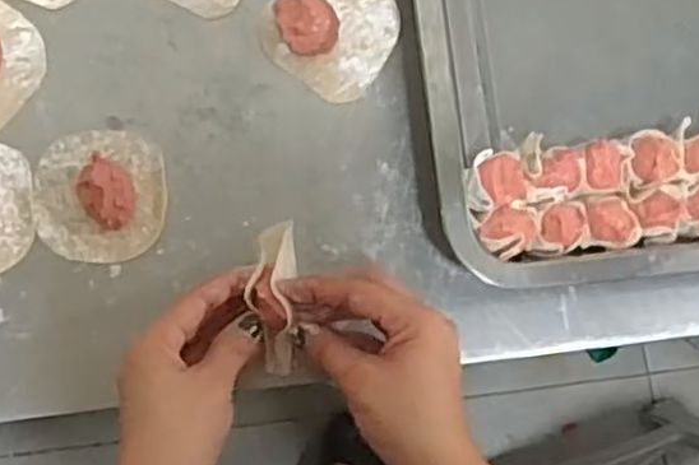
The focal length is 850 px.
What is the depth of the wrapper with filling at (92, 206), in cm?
49.0
